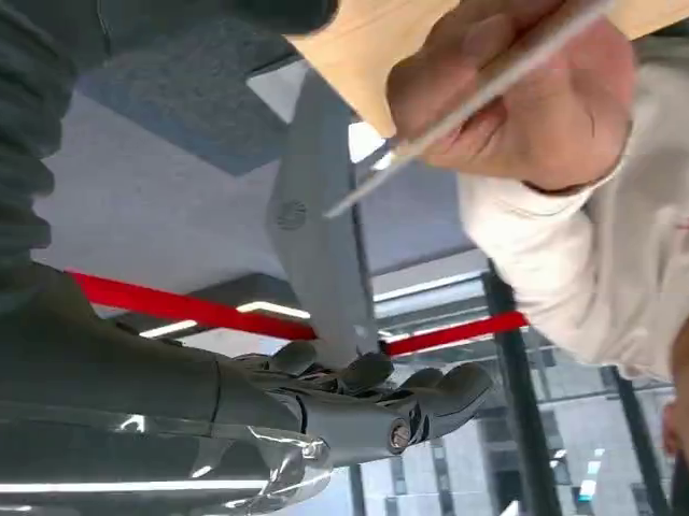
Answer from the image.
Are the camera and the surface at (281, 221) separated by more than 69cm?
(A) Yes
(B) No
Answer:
A
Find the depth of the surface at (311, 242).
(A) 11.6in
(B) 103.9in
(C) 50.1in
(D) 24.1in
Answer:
C
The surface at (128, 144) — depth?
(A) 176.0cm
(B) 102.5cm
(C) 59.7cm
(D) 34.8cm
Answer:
A
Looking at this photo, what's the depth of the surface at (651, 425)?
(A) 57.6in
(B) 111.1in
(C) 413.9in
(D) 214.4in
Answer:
B
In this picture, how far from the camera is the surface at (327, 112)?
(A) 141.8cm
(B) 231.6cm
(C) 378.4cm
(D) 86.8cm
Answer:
A
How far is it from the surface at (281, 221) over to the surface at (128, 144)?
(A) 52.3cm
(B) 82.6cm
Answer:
B
